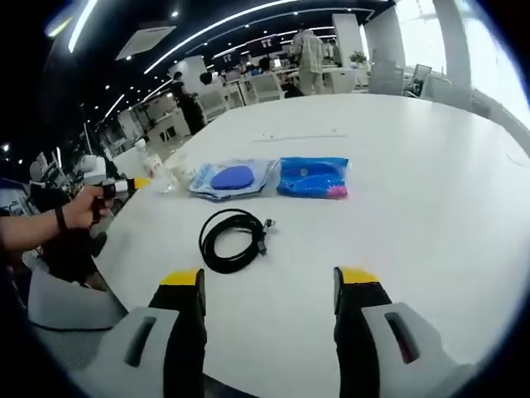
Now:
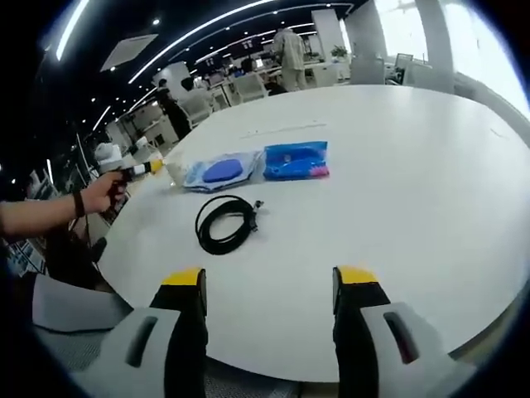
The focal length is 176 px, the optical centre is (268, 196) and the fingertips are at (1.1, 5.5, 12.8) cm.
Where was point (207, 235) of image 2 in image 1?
[211, 251]
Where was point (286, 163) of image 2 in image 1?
[302, 178]
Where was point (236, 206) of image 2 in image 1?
[244, 221]
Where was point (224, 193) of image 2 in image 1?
[232, 205]
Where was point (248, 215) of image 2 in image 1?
[257, 236]
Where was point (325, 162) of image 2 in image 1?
[344, 182]
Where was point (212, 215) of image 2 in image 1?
[218, 229]
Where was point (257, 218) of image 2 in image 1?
[267, 239]
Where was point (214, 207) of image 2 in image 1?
[220, 220]
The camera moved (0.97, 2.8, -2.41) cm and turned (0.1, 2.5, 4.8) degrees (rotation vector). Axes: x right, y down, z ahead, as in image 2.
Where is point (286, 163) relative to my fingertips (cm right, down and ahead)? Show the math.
In image 1: (302, 178)
Lens distortion: small
Without the rotation = (302, 178) rotated by (-0.1, -2.5, -4.8) degrees = (293, 176)
Parallax in y = 176 - 163 = 13 px
Pixels from centre = 176 - 196 = -20 px
Depth = (focal length * move down - pixels from centre * move ahead) / parallax = (176 * 2.8 - (-20) * (-2.41)) / 13 = (492.8 - 48.2) / 13 = 444.6 / 13 = 34.2 cm
Right of the camera = (x - centre x) * depth / focal length = (286 - 268) * 34.2 / 176 = 3.5 cm
Down from the camera = (y - centre y) * depth / focal length = (163 - 196) * 34.2 / 176 = -6.4 cm
Offset = (right, down, depth) - fingertips = (3.5, -6.4, 34.2) - (1.1, 5.5, 12.8) = (2.4, -11.9, 21.4) cm
Between the fingers? no
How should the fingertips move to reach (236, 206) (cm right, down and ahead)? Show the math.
In image 1: (244, 221)
Lens distortion: small
Without the rotation = (244, 221) rotated by (-0.1, -2.5, -4.8) degrees = (238, 224)
Parallax in y = 224 - 206 = 18 px
Pixels from centre = 224 - 196 = 28 px
Depth = (focal length * move down - pixels from centre * move ahead) / parallax = (176 * 2.8 - 28 * (-2.41)) / 18 = (492.8 - (-67.48)) / 18 = 560.28 / 18 = 31.1 cm
Right of the camera = (x - centre x) * depth / focal length = (236 - 268) * 31.1 / 176 = -5.7 cm
Down from the camera = (y - centre y) * depth / focal length = (206 - 196) * 31.1 / 176 = 1.8 cm
Offset = (right, down, depth) - fingertips = (-5.7, 1.8, 31.1) - (1.1, 5.5, 12.8) = (-6.8, -3.7, 18.3) cm
Between the fingers? no
